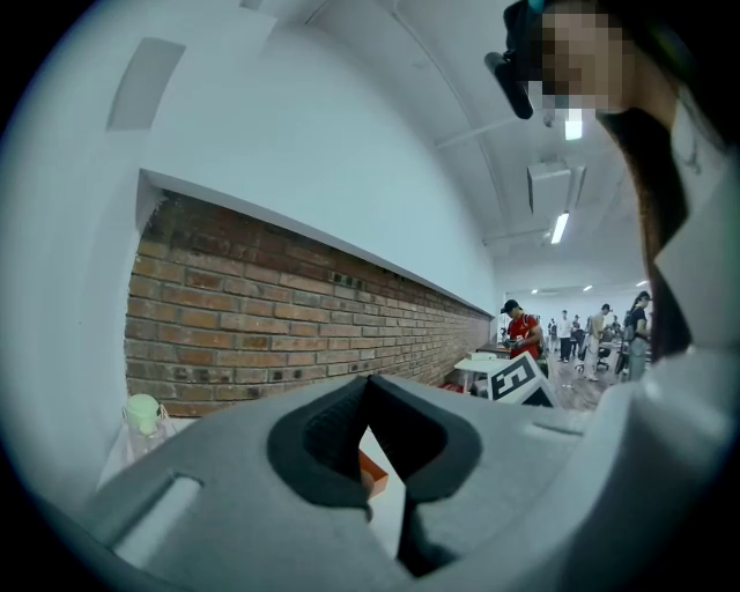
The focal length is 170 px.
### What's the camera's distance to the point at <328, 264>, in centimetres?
75.2 cm

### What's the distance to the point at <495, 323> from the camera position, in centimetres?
418.8 cm

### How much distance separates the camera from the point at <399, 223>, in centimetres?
91.1 cm

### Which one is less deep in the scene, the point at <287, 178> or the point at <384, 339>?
The point at <287, 178>

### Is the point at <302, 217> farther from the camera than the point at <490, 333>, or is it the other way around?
The point at <490, 333>

